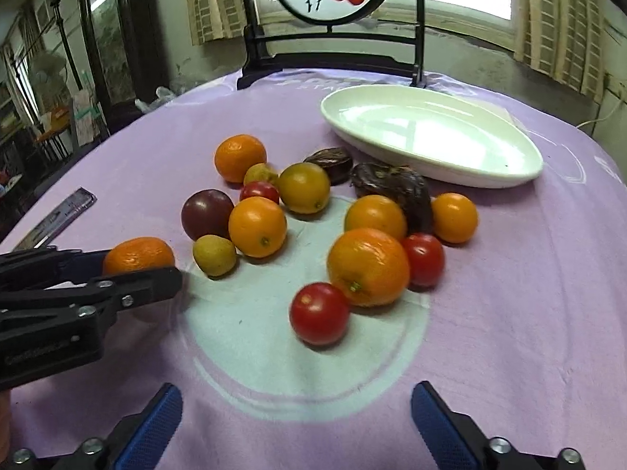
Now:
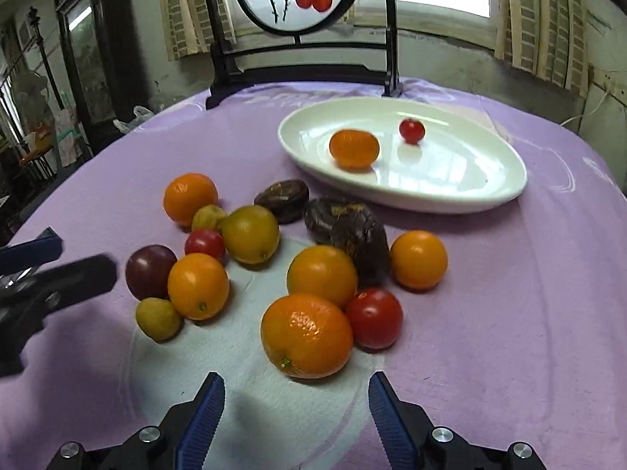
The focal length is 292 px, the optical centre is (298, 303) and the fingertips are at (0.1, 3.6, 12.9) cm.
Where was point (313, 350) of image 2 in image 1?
[380, 274]
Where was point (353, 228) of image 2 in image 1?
[404, 185]
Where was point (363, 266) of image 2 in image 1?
[411, 218]
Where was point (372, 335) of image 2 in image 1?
[422, 272]
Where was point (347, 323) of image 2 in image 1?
[406, 255]
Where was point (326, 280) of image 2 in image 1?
[383, 224]
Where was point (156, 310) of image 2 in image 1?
[216, 244]
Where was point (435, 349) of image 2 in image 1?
[471, 291]
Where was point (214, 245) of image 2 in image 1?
[270, 194]
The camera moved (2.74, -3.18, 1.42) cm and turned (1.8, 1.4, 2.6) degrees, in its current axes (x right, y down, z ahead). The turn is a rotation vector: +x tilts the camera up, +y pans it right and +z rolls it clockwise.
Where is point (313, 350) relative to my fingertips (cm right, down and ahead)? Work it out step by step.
In image 1: (380, 274)
Lens distortion: small
With the camera's turn undone = (380, 274) rotated by (-1.8, -1.4, -2.6) degrees = (371, 280)
Disparity in y = 280 - 350 = -70 px
Pixels from centre = 280 - 303 = -23 px
Depth = (focal length * move down - pixels from centre * move ahead) / disparity = (292 * (-3.18) - (-23) * 1.42) / (-70) = (-928.56 - (-32.66)) / (-70) = -895.9 / (-70) = 12.8 cm
Right of the camera = (x - centre x) * depth / focal length = (313 - 298) * 12.8 / 292 = 0.7 cm
Down from the camera = (y - centre y) * depth / focal length = (350 - 303) * 12.8 / 292 = 2.1 cm
From the fingertips = (right, down, depth) - fingertips = (0.7, 2.1, 12.8) - (0.1, 3.6, 12.9) = (0.6, -1.5, -0.1) cm
Between the fingers? maybe
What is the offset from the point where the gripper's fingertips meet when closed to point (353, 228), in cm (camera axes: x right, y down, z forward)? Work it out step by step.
In image 1: (404, 185)
Lens distortion: too large to triangulate
Depth by eye: about 15.2 cm
Right of the camera: about 3.0 cm
Down from the camera: about -4.0 cm
From the fingertips = (right, down, depth) - fingertips = (3.0, -4.0, 15.2) - (0.1, 3.6, 12.9) = (2.9, -7.6, 2.3) cm
Between the fingers? no
